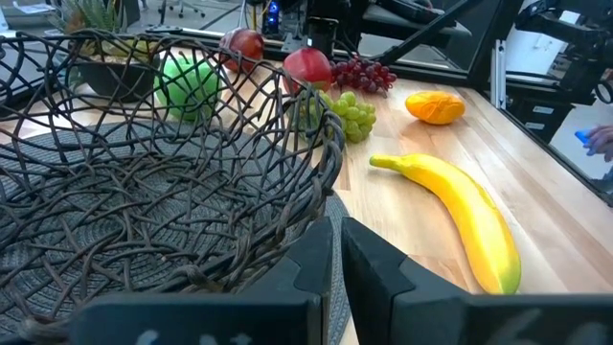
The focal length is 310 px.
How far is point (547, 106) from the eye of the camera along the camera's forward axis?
70.1 centimetres

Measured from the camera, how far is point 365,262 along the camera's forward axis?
0.07 m

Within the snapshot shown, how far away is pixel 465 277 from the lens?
215 mm

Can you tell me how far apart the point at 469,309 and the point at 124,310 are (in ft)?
0.13

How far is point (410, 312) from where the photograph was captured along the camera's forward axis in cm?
5.1

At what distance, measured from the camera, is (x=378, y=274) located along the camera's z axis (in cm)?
6.5

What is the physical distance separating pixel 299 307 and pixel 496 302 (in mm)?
22

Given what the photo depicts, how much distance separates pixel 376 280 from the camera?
66mm

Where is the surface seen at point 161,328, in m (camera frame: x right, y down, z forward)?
(-0.017, 0.018, 0.035)

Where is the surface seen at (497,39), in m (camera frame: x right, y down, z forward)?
(0.387, -0.279, 0.630)

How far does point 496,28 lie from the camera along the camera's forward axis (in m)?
0.62

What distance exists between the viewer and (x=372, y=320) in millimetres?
70

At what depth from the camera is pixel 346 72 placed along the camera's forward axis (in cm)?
52.5

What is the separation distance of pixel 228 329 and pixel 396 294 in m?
0.03

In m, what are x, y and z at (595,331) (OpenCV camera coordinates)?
(0.033, 0.018, 0.036)
